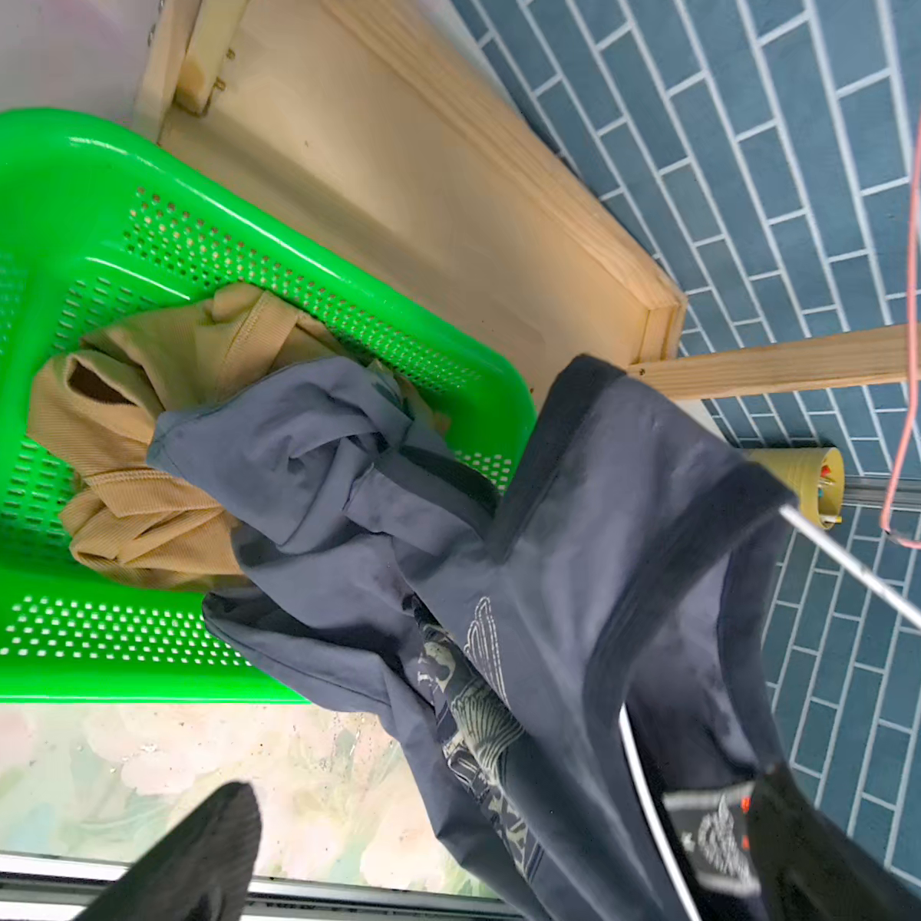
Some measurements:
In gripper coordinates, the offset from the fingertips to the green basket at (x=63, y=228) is 246 mm left, 82 mm up and 262 mm forward.
